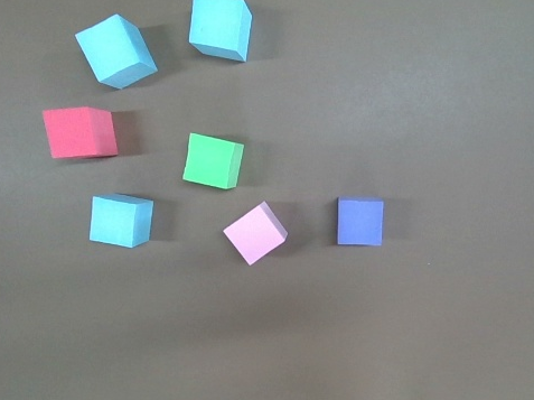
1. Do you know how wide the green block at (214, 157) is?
7 centimeters, roughly.
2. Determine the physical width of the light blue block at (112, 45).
Around 7 centimeters, I'd say.
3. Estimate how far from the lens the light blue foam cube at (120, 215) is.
I'd estimate 58 centimeters.
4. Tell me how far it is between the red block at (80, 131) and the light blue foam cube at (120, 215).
Best guess: 12 centimeters.
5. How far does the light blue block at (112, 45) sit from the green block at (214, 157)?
Just about 18 centimeters.
